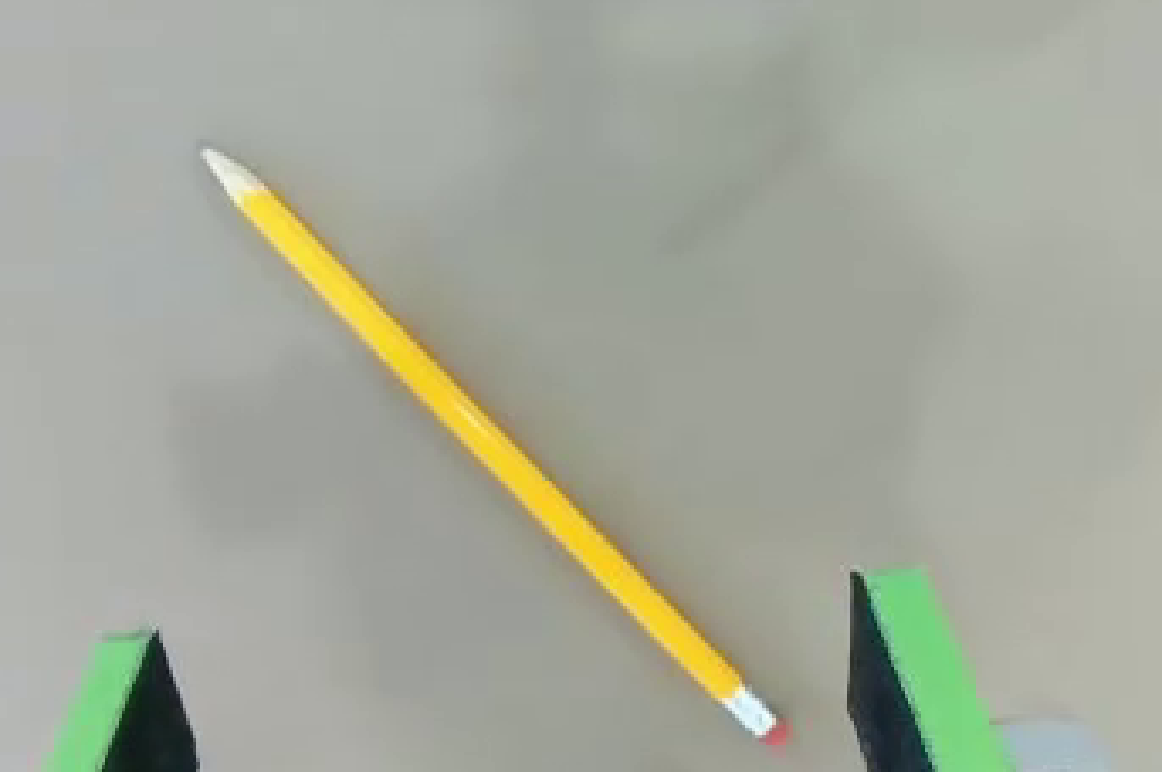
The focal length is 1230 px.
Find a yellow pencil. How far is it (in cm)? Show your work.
Location: (479, 431)
Endpoints: (206, 151), (778, 742)
Size in pixels = sqrt((778 - 206)^2 + (742 - 151)^2) = 822 px
True size: about 18.9 cm
Distance = focal length * true size / size in pixels = 1230 * 18.9 / 822 = 28.3 cm
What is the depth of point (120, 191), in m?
0.266
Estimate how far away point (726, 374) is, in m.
0.261
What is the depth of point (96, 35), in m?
0.262
